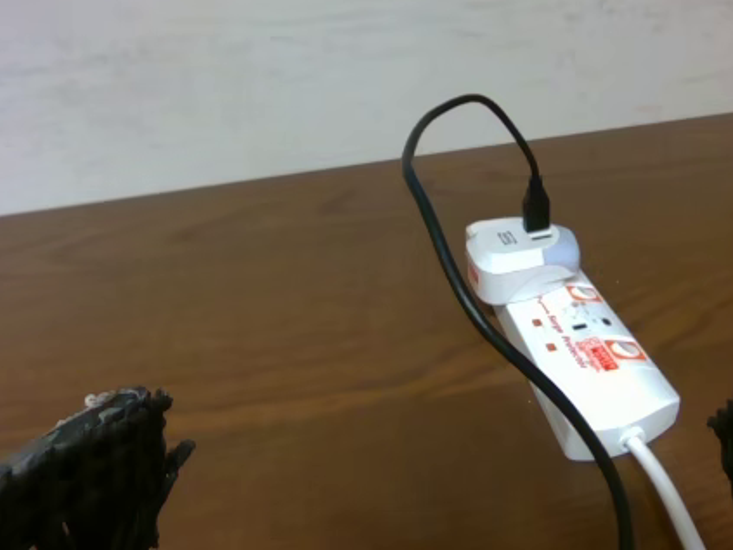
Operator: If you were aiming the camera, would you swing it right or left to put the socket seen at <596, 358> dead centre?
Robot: right
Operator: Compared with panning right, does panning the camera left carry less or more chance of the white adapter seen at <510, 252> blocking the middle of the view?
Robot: less
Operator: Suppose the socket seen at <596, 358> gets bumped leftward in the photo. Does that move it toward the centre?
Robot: yes
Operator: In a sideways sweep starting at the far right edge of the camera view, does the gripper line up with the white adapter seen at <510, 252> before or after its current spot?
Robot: before
